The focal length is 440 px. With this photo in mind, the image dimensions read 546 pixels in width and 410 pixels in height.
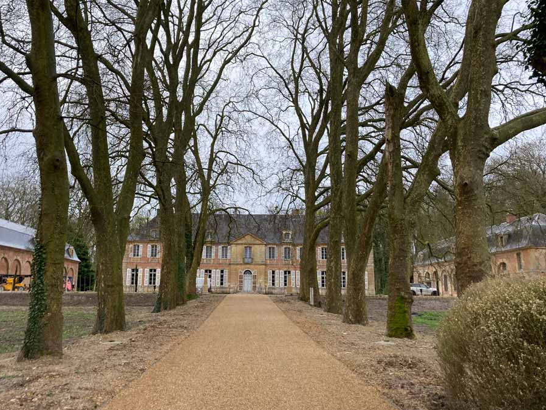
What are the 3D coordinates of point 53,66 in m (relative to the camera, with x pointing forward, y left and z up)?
(7.52, 3.85, 2.43)

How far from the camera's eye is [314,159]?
2240 centimetres

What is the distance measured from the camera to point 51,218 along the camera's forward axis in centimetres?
732

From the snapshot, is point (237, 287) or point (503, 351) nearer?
point (503, 351)

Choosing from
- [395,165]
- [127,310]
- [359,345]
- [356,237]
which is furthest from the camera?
[127,310]

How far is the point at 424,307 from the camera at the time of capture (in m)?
25.9

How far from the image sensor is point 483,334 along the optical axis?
3273mm

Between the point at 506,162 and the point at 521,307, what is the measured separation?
513 inches

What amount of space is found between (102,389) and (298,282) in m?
49.6

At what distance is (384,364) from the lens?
6.56 meters

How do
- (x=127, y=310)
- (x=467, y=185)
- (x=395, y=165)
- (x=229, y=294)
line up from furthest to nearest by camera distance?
(x=229, y=294)
(x=127, y=310)
(x=395, y=165)
(x=467, y=185)

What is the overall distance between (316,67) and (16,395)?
17.8m

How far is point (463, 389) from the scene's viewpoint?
137 inches

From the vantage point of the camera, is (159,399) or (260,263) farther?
(260,263)

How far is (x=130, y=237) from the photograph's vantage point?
52.9m

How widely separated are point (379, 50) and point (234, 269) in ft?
143

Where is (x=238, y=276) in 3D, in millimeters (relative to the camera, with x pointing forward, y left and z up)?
(53889, 4267, -8738)

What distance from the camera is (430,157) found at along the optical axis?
33.7 feet

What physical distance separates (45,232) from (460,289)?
6.78 m

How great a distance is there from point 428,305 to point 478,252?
72.4 feet

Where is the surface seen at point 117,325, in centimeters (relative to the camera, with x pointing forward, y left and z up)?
(1094, 390, -302)

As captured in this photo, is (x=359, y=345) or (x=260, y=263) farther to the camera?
(x=260, y=263)

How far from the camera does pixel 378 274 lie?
51.3 m
